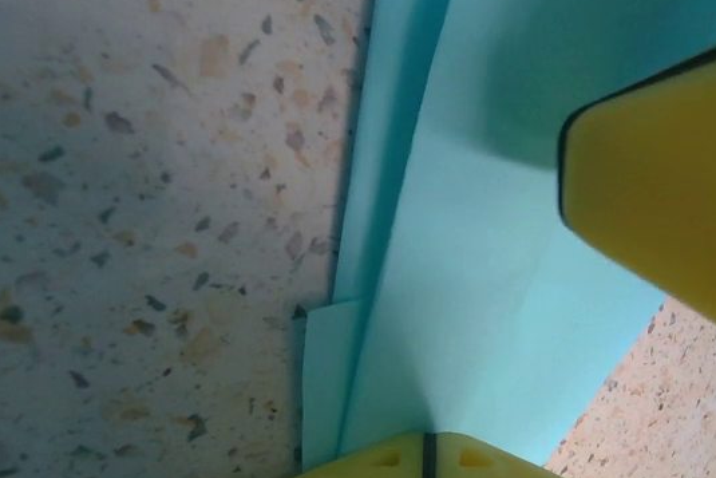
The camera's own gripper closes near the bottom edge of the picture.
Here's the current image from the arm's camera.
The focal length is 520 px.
[request] With a tolerance of 0.94 centimetres, is the gripper pointed at the paper at (501, 322)?
[reply] No
[request] How far in the gripper's pointing direction does the paper at (501, 322) lie beyond the fingertips (cm)?
[reply] 1.7 centimetres
